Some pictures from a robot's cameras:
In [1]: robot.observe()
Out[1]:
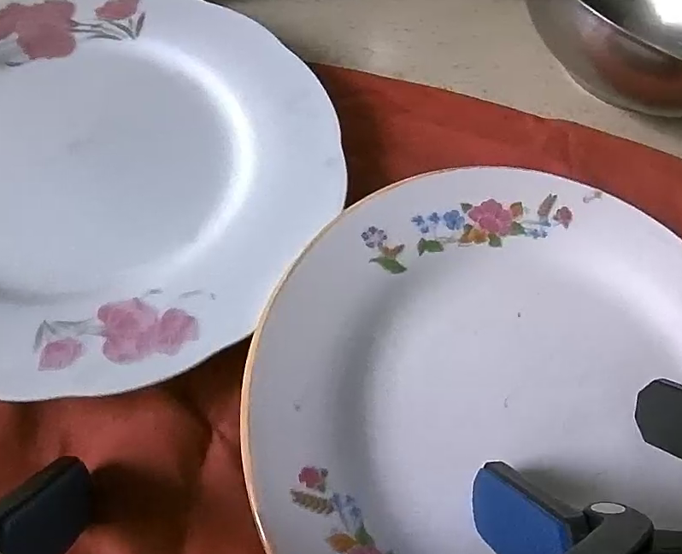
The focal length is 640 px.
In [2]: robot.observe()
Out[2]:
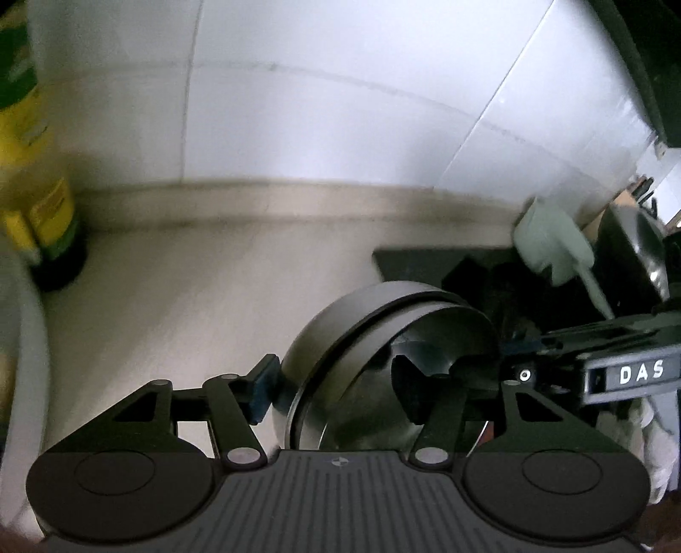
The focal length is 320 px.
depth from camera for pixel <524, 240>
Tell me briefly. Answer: Looks like 47.7 cm.
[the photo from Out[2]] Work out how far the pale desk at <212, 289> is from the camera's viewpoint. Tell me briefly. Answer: About 27.7 cm.
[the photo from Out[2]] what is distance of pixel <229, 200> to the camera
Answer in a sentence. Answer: It's about 30.8 cm away.
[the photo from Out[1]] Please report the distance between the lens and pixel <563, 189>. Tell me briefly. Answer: Roughly 20.5 cm from the viewpoint.
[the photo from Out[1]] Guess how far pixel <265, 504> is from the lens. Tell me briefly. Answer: Close to 13.4 cm.
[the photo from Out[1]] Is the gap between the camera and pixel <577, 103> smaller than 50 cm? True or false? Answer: True.
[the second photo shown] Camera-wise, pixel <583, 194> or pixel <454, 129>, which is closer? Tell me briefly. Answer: pixel <454, 129>
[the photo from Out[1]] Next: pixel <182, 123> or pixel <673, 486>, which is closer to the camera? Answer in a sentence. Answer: I'd say pixel <673, 486>.
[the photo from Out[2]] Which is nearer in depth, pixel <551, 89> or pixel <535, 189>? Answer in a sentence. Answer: Pixel <551, 89> is closest.
